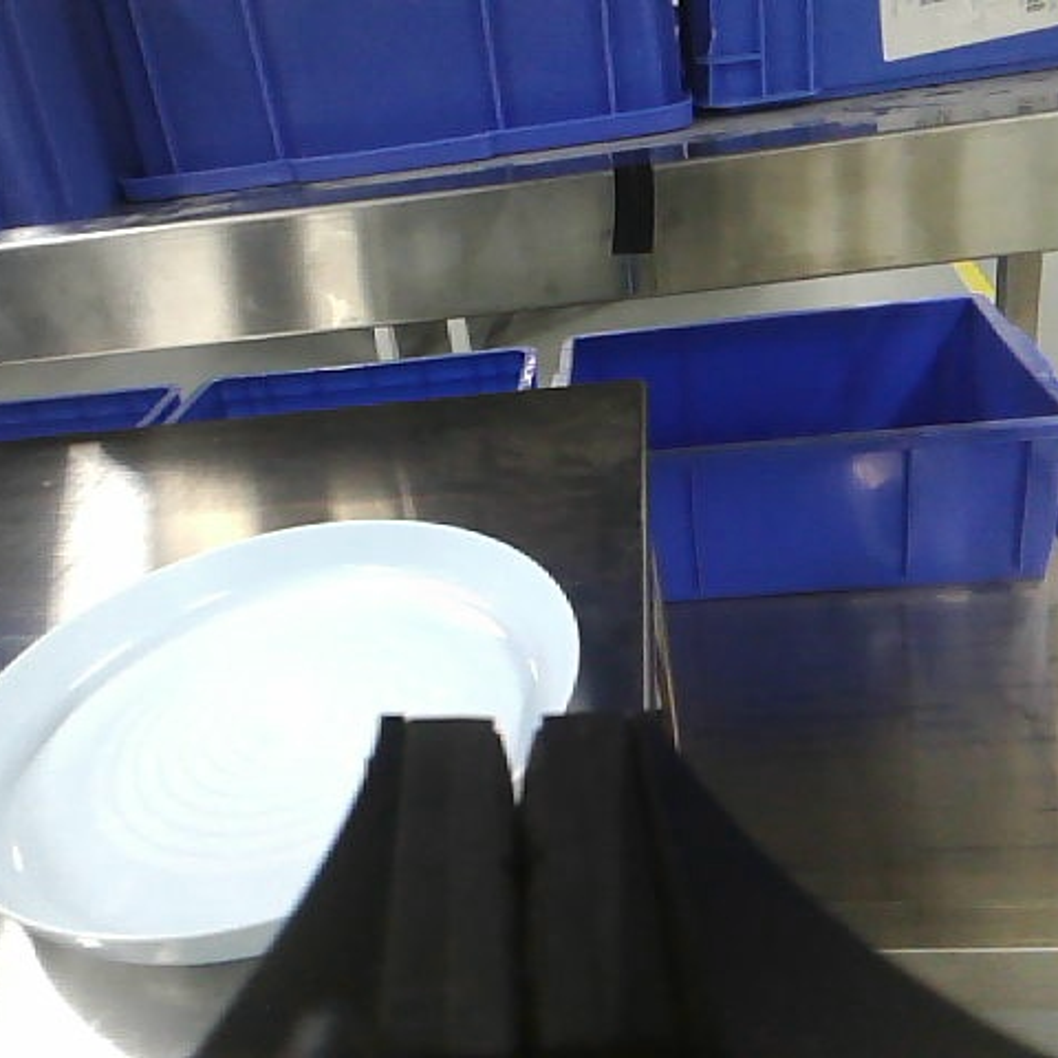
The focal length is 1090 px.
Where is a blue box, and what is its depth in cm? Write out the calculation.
Pixel: (252, 93)
Edge pixels: (128, 99), (686, 99)
Size in pixels = 686 − 128 = 558 px
Physical size ≈ 32.4 cm
Depth = focal length × physical size / size in pixels = 1090 × 32.4 / 558 = 63.3 cm
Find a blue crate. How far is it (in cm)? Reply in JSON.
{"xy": [878, 446], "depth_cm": 103.0}
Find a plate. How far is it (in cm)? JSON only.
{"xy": [148, 783], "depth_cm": 32.7}
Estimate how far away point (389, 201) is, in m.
0.517
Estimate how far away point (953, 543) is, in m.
1.075
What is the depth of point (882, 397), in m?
1.217
